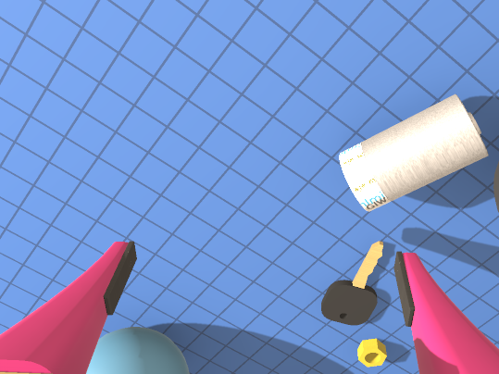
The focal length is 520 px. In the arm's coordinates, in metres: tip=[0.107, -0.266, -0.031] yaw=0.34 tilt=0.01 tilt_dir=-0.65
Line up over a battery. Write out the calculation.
Battery: pixel (413, 154)
Going straight down, the gripper lands at: (274, 172)
Offset right in the picture ≈ 0.051 m
Offset up in the picture ≈ 0.025 m
Picture right, in the arm's axes = (cos(yaw), sin(yaw)) = (cos(0.34), sin(0.34)) = (0.943, 0.333)
Picture up, in the arm's axes = (-sin(yaw), cos(yaw)) = (-0.333, 0.943)
Move = offset right · picture right + offset up · picture up = 0.051 · (0.943, 0.333) + 0.025 · (-0.333, 0.943) = (0.040, 0.041) m
Goal = tip + move = (0.107, -0.266) + (0.040, 0.041) = (0.147, -0.225) m
Length of the move = √(0.040² + 0.041²) = 0.057 m
Lined up before moving (within 0.02 m)? 0.057 ≥ 0.02, so no
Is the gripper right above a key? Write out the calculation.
Key: pixel (353, 293)
Going straight down, the gripper lands at: (274, 172)
Offset right in the picture ≈ 0.039 m
Offset up in the picture ≈ -0.065 m
Picture right, in the arm's axes = (cos(yaw), sin(yaw)) = (cos(0.34), sin(0.34)) = (0.943, 0.333)
Picture up, in the arm's axes = (-sin(yaw), cos(yaw)) = (-0.333, 0.943)
Move = offset right · picture right + offset up · picture up = 0.039 · (0.943, 0.333) + (-0.065) · (-0.333, 0.943) = (0.058, -0.048) m
Goal = tip + move = (0.107, -0.266) + (0.058, -0.048) = (0.165, -0.314) m
Length of the move = √(0.058² + (-0.048)²) = 0.075 m
Lined up (within 0.02 m)? 0.075 ≥ 0.02, so no
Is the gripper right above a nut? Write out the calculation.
Nut: pixel (371, 353)
Going straight down, the gripper lands at: (274, 172)
Offset right in the picture ≈ 0.053 m
Offset up in the picture ≈ -0.110 m
Picture right, in the arm's axes = (cos(yaw), sin(yaw)) = (cos(0.34), sin(0.34)) = (0.943, 0.333)
Picture up, in the arm's axes = (-sin(yaw), cos(yaw)) = (-0.333, 0.943)
Move = offset right · picture right + offset up · picture up = 0.053 · (0.943, 0.333) + (-0.110) · (-0.333, 0.943) = (0.087, -0.086) m
Goal = tip + move = (0.107, -0.266) + (0.087, -0.086) = (0.194, -0.352) m
Length of the move = √(0.087² + (-0.086)²) = 0.122 m
Lined up (within 0.02 m)? 0.122 ≥ 0.02, so no
